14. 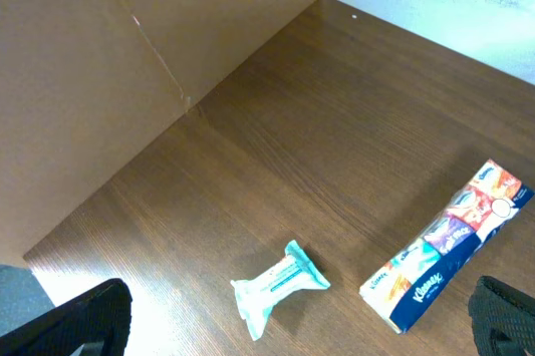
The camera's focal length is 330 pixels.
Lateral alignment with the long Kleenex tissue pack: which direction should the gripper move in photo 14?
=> right
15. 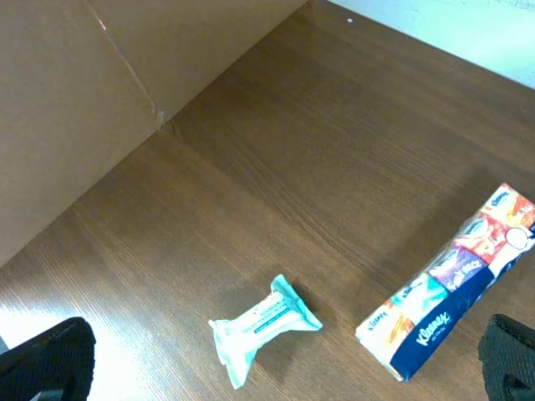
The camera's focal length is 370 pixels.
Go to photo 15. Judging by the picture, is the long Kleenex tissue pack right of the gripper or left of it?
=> right
